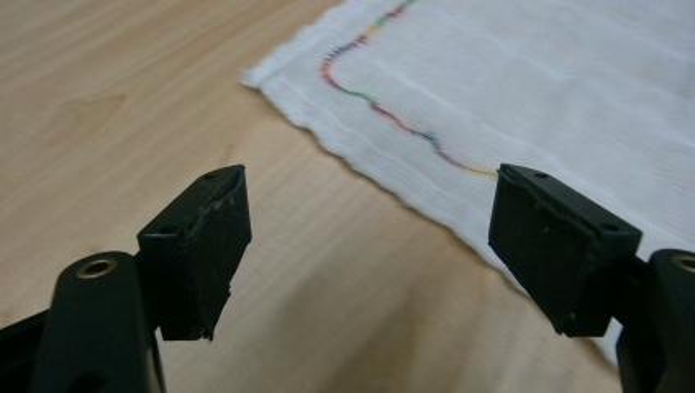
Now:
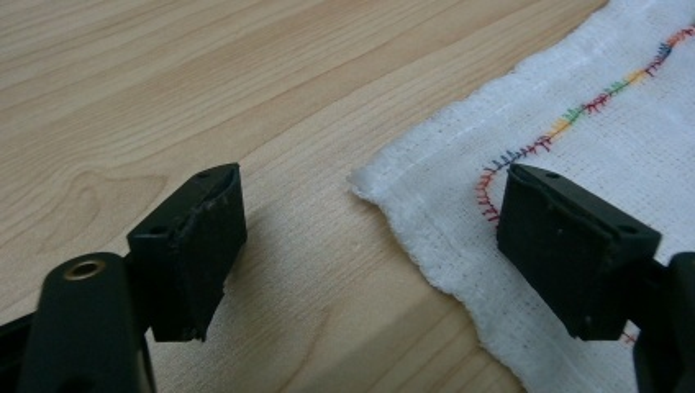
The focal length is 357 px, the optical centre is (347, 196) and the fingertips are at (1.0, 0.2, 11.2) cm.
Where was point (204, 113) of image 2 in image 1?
[145, 58]
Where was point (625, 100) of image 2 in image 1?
[414, 8]
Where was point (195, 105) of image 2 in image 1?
[138, 54]
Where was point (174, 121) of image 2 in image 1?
[125, 65]
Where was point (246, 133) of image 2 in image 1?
[174, 64]
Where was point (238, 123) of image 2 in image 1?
[168, 59]
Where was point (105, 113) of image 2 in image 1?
[77, 67]
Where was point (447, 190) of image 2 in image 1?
[302, 74]
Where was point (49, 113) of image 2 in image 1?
[39, 73]
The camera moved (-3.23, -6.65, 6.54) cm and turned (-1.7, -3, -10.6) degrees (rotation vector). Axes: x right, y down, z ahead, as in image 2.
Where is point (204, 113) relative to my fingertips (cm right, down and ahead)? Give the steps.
Same point in image 1: (145, 58)
Lens distortion: small
Without the rotation = (145, 58) rotated by (1.7, 3, 10.6) degrees = (195, 17)
Disparity in y = 17 - 113 = -96 px
Pixels from centre = 17 - 196 = -179 px
Depth = (focal length * move down - pixels from centre * move ahead) / disparity = (357 * (-6.65) - (-179) * 6.54) / (-96) = (-2374.05 - (-1170.66)) / (-96) = -1203.39 / (-96) = 12.5 cm
Right of the camera = (x - centre x) * depth / focal length = (204 - 347) * 12.5 / 357 = -5.0 cm
Down from the camera = (y - centre y) * depth / focal length = (113 - 196) * 12.5 / 357 = -2.9 cm
Offset = (right, down, depth) - fingertips = (-5.0, -2.9, 12.5) - (1.0, 0.2, 11.2) = (-6.0, -3.1, 1.3) cm
Between the fingers? no
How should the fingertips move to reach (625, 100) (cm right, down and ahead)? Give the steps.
Same point in image 1: (414, 8)
Lens distortion: small
Without the rotation = (414, 8) rotated by (1.7, 3, 10.6) degrees = (470, 9)
Disparity in x = 470 - 625 = -155 px
Pixels from centre = 470 - 347 = 123 px
Depth = (focal length * move right - pixels from centre * move ahead) / disparity = (357 * (-3.23) - 123 * 6.54) / (-155) = (-1153.11 - 804.42) / (-155) = -1957.53 / (-155) = 12.6 cm
Right of the camera = (x - centre x) * depth / focal length = (625 - 347) * 12.6 / 357 = 9.8 cm
Down from the camera = (y - centre y) * depth / focal length = (100 - 196) * 12.6 / 357 = -3.4 cm
Offset = (right, down, depth) - fingertips = (9.8, -3.4, 12.6) - (1.0, 0.2, 11.2) = (8.8, -3.6, 1.4) cm
Between the fingers? no
